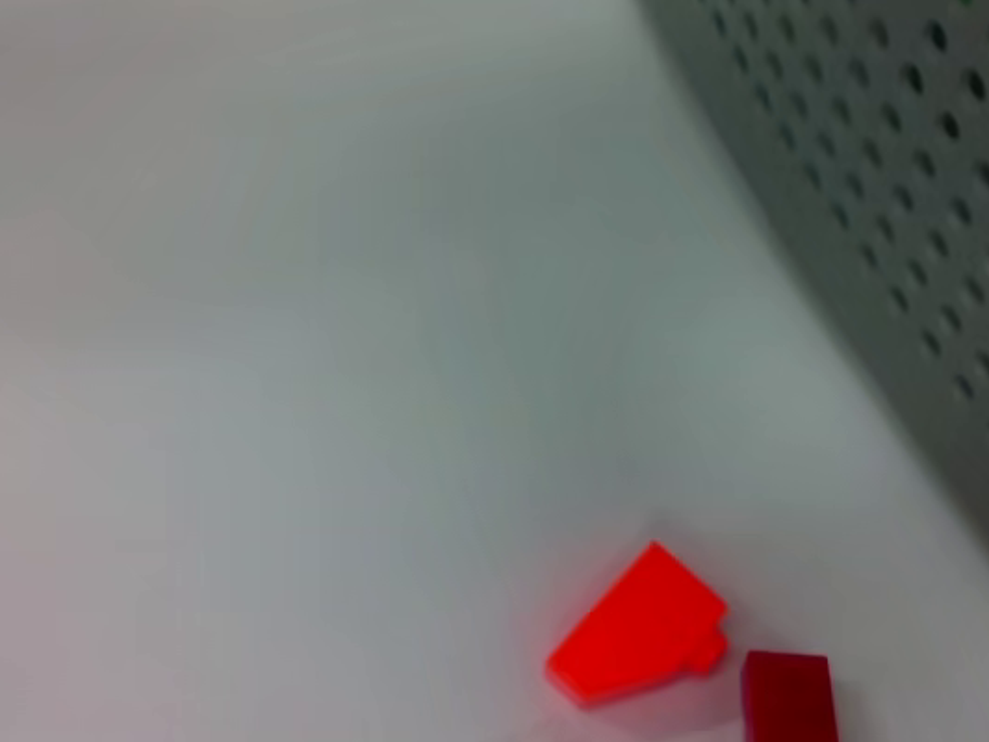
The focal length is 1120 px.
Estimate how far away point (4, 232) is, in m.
0.264
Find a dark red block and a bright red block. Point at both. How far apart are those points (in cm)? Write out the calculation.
Dark red block: pixel (789, 728), depth: about 21.1 cm
Bright red block: pixel (639, 650), depth: about 21.9 cm
Offset in the image plane: about 3.0 cm
Depth offset = 21.9 - 21.1 = 0.8 cm
Total distance = sqrt(offset in the image plane^2 + depth offset^2) = sqrt(3.0^2 + 0.8^2) = 3.1 cm
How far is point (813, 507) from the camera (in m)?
0.242
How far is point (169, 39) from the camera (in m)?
0.290
